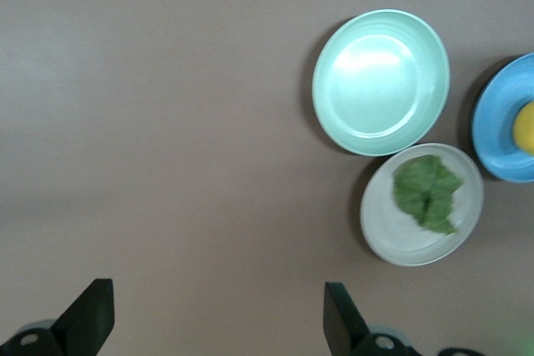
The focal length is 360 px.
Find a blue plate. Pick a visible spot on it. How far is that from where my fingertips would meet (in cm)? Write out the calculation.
Where the fingertips would meet: at (219, 299), depth ≈ 16.4 cm
Blue plate: at (508, 91), depth ≈ 53.9 cm
Ahead = object depth - fingertip depth = 53.9 - 16.4 = 37.5 cm
Right of the fingertips ≈ 41.6 cm
Down from the fingertips ≈ -17.3 cm
Total distance = √(ahead² + right² + down²) = √(37.5² + 41.6² + (-17.3)²) = 58.6 cm
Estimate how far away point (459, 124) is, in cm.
54.6
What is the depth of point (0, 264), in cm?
50.3
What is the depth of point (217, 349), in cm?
57.9
